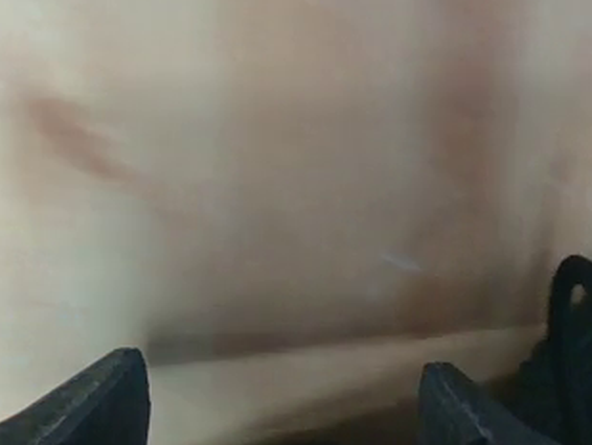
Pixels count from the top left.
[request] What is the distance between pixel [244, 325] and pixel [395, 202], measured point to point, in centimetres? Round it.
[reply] Around 4 centimetres.
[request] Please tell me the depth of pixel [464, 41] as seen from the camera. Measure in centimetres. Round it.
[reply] Around 13 centimetres.
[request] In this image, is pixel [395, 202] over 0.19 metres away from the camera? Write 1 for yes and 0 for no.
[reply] 0
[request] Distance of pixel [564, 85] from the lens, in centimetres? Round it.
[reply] Around 13 centimetres.
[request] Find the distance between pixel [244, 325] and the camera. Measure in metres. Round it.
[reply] Around 0.15 metres.
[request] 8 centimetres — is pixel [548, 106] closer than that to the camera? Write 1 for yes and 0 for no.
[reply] 0
